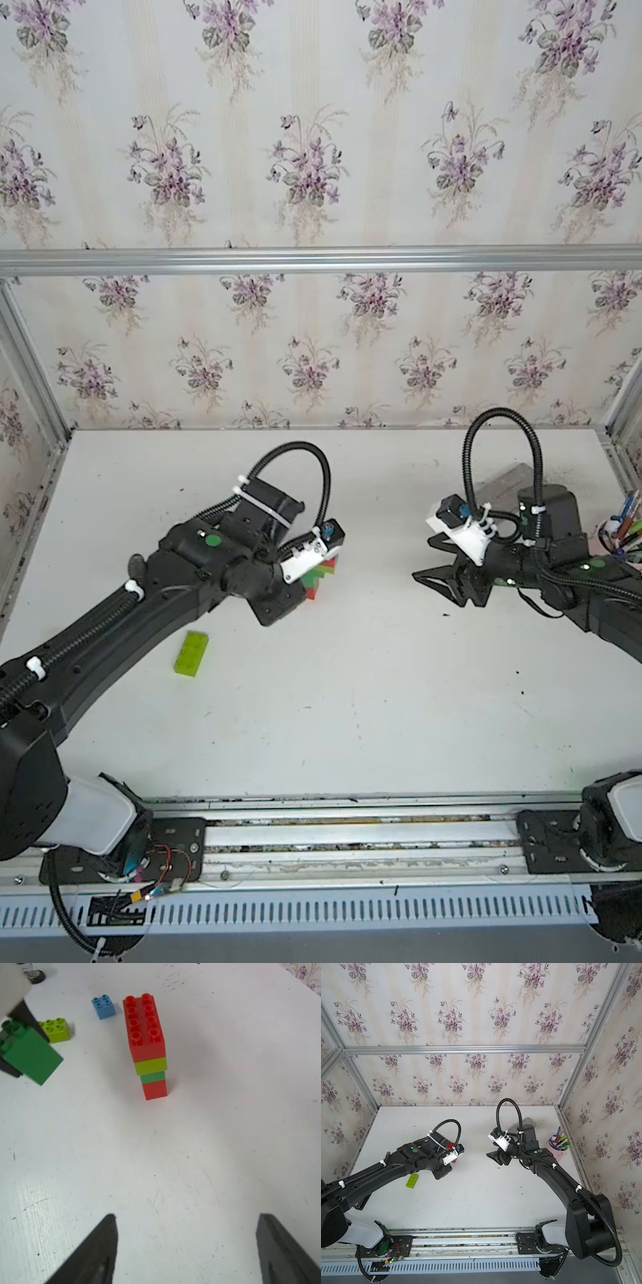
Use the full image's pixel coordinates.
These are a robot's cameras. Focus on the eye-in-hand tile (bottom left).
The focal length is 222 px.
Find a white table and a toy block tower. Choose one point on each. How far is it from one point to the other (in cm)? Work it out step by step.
White table: at (242, 1127), depth ≈ 30.9 cm
Toy block tower: at (148, 1048), depth ≈ 21.1 cm
Gap across the image ≈ 14.0 cm
Depth gap = 30.9 − 21.1 = 9.8 cm
Total distance = √(gap across the image² + depth gap²) = √(14.0² + 9.8²) = 17.1 cm
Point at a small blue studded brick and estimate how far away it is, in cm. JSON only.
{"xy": [104, 1007], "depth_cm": 40.0}
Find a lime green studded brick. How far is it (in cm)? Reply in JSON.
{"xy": [56, 1030], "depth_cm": 36.7}
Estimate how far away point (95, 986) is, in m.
0.460
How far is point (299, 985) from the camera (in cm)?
47.7
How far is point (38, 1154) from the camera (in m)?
0.284
